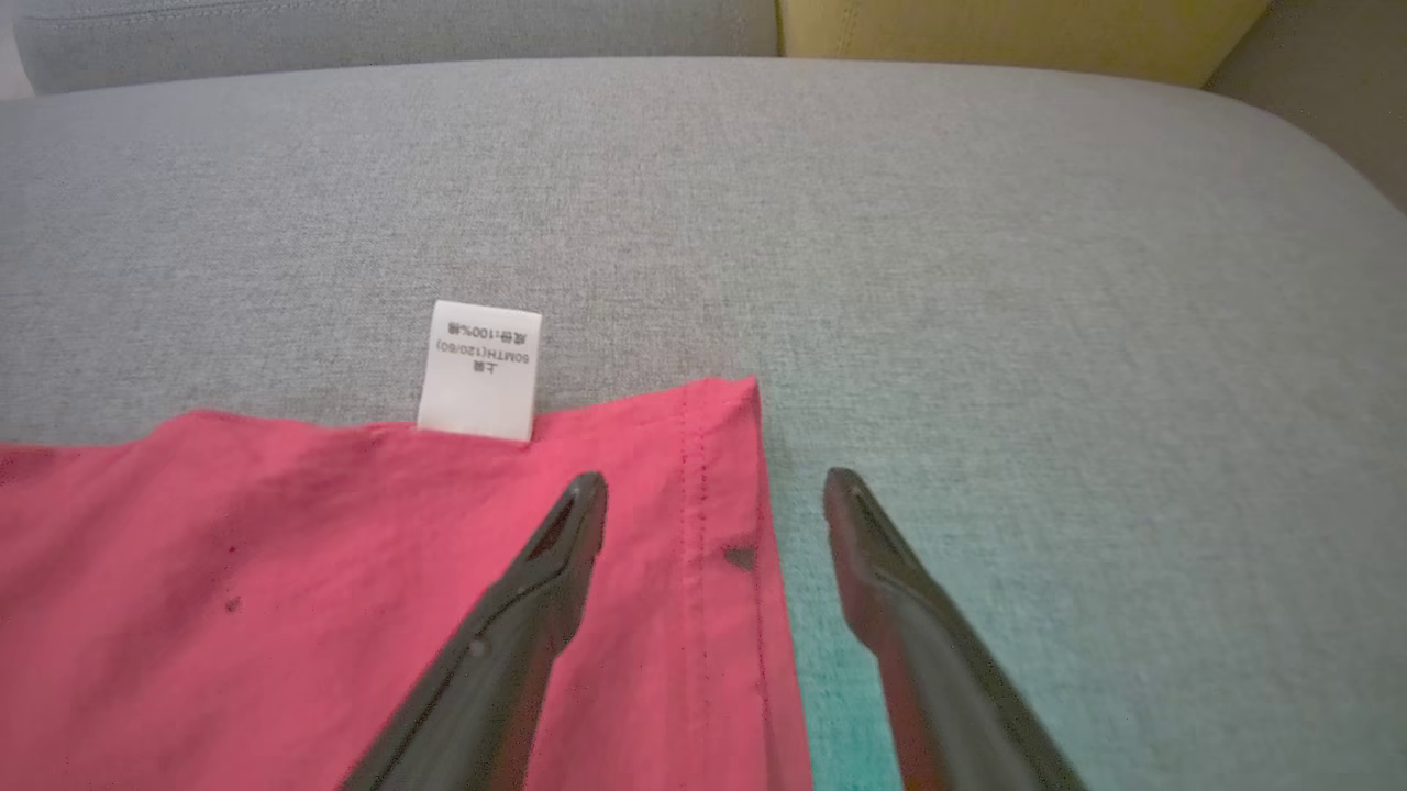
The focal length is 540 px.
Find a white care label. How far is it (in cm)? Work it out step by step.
Position in the image: (480, 364)
Edge pixels: (473, 433), (490, 308)
Size in pixels = √((490 − 473)² + (433 − 308)²) = 126 px
Real size ≈ 3.4 cm
Depth = focal length × real size ÷ size in pixels = 540 × 3.4 ÷ 126 = 14.6 cm
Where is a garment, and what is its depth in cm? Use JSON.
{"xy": [251, 561], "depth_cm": 12.5}
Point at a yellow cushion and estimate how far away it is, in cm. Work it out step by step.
Position in the image: (1155, 40)
Edge pixels: (784, 43), (1234, 43)
Size in pixels = 1234 − 784 = 450 px
Real size ≈ 29.8 cm
Depth = focal length × real size ÷ size in pixels = 540 × 29.8 ÷ 450 = 35.8 cm
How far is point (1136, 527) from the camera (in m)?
0.143
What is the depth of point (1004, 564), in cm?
13.8
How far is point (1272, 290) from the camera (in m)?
0.185
